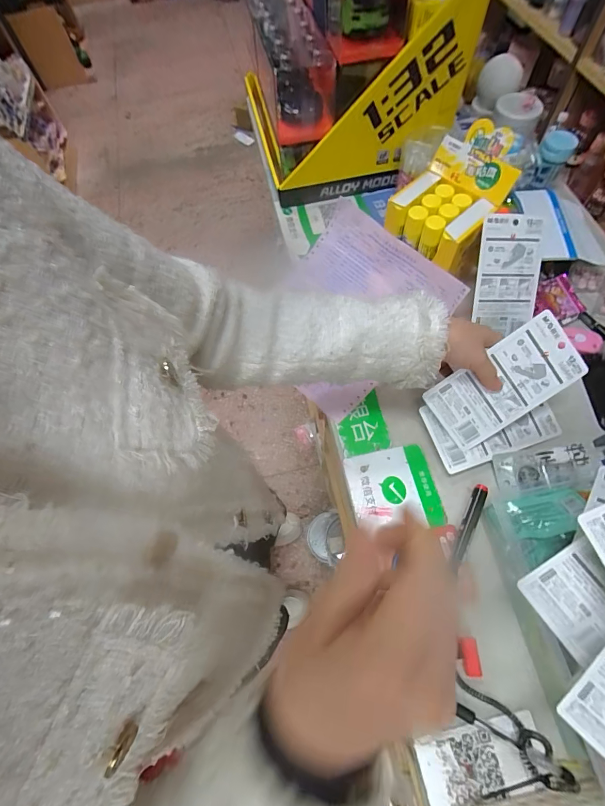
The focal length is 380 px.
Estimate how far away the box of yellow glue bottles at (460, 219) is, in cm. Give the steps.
Edges: (490, 120), (422, 255)
Actual size ≈ 19.7 cm
Apparent size = √((490 - 422)² + (255 - 120)²) = 151 px
Distance from the camera = focal length · actual size / apparent size = 380 · 19.7 / 151 = 49.6 cm
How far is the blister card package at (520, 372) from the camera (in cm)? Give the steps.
Edges: (440, 425), (569, 339)
Actual size ≈ 17.4 cm
Apparent size = √((569 - 440)² + (425 - 339)²) = 155 px
Distance from the camera = focal length · actual size / apparent size = 380 · 17.4 / 155 = 42.7 cm
